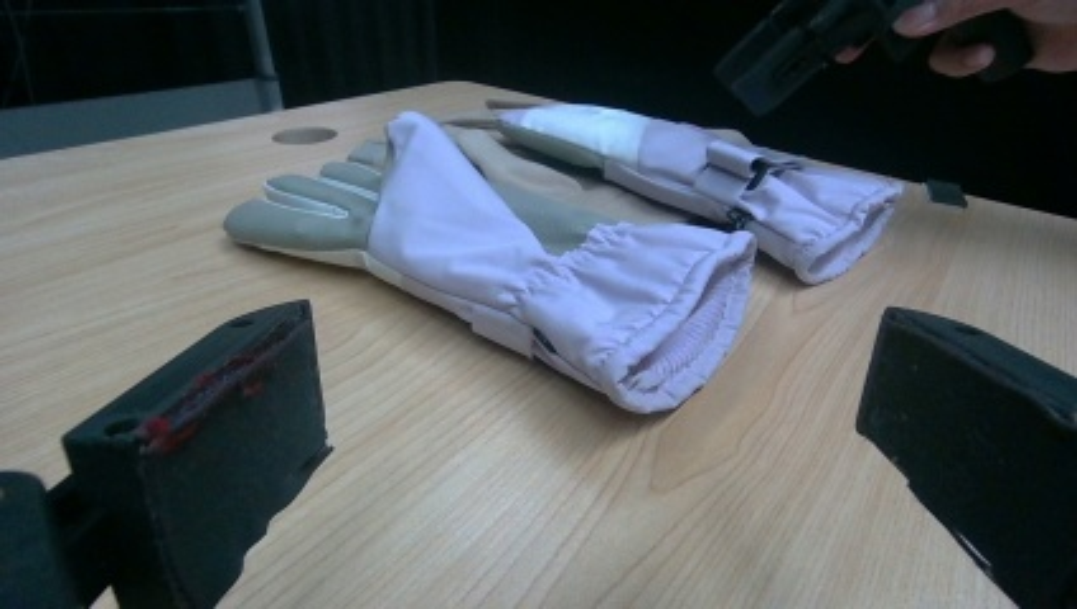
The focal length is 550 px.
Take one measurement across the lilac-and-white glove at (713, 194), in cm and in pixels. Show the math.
True span ≈ 21.7 cm
Endpoints: (517, 141), (875, 238)
Span in pixels = √((875 − 517)² + (238 − 141)²) = 371 px
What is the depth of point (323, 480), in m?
0.16
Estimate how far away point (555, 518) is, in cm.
15.3
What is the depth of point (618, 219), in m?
0.30
